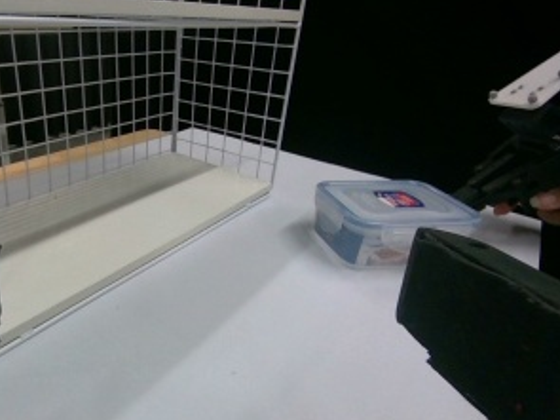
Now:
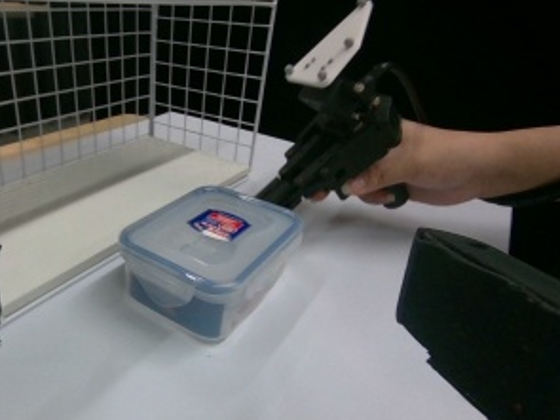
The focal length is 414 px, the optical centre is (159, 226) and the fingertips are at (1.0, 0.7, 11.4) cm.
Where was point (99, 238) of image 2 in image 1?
[123, 253]
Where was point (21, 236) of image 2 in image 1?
[47, 249]
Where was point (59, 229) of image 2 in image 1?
[84, 243]
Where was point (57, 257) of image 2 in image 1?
[83, 271]
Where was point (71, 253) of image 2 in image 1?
[95, 267]
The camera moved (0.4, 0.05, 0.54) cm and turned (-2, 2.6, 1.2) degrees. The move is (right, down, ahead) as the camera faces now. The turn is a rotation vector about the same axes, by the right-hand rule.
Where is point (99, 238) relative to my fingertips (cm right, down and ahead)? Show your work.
In image 1: (123, 253)
Lens distortion: small
With the camera's turn undone = (123, 253) rotated by (2, -2.6, -1.2) degrees = (104, 240)
Shift in x = 104 - 99 = 5 px, too small to triangulate
Depth ≈ 33.9 cm
Right of the camera = (x - centre x) · depth / focal length = (99 - 159) · 33.9 / 414 = -4.9 cm
Down from the camera = (y - centre y) · depth / focal length = (238 - 226) · 33.9 / 414 = 1.0 cm
From the fingertips = (right, down, depth) - fingertips = (-4.9, 1.0, 33.9) - (1.0, 0.7, 11.4) = (-5.9, 0.3, 22.5) cm
Between the fingers? no
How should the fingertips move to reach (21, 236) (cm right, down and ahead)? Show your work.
In image 1: (47, 249)
Lens distortion: small
With the camera's turn undone = (47, 249) rotated by (2, -2.6, -1.2) degrees = (27, 237)
Shift in x = 27 - 21 = 6 px, too small to triangulate
Depth ≈ 33.6 cm
Right of the camera = (x - centre x) · depth / focal length = (21 - 159) · 33.6 / 414 = -11.2 cm
Down from the camera = (y - centre y) · depth / focal length = (236 - 226) · 33.6 / 414 = 0.8 cm
From the fingertips = (right, down, depth) - fingertips = (-11.2, 0.8, 33.6) - (1.0, 0.7, 11.4) = (-12.2, 0.1, 22.2) cm
Between the fingers? no
